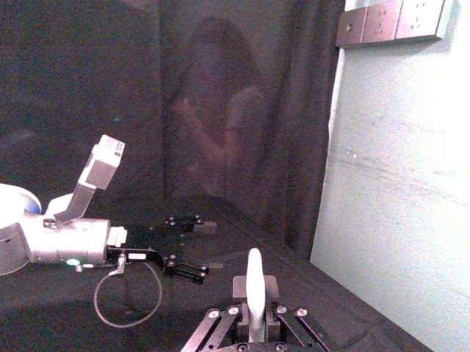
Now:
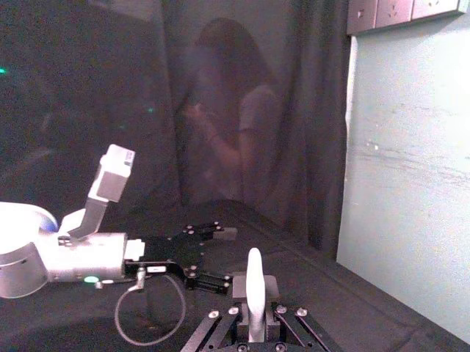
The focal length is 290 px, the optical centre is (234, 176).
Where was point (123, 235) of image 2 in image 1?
[107, 221]
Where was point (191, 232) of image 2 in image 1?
[172, 223]
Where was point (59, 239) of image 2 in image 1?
[44, 221]
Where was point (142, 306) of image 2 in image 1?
[120, 290]
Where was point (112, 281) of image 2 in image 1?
[93, 265]
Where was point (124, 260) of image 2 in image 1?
[106, 246]
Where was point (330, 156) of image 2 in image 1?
[311, 160]
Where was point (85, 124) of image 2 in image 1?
[73, 109]
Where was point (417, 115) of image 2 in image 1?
[394, 128]
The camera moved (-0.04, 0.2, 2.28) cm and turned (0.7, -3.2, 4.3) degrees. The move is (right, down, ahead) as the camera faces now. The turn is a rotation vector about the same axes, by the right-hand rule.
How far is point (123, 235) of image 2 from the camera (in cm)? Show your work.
In image 1: (107, 221)
Lens distortion: small
Without the rotation = (107, 221) rotated by (-0.7, 3.2, -4.3) degrees = (129, 232)
Disparity in x = 129 − 123 = 6 px, too small to triangulate
Estimated depth ≈ 36.0 cm
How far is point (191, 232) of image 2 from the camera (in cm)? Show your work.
In image 1: (172, 223)
Lens distortion: small
Without the rotation = (172, 223) rotated by (-0.7, 3.2, -4.3) degrees = (192, 230)
Disparity in y = 230 − 232 = -2 px, too small to triangulate
Estimated depth ≈ 40.7 cm
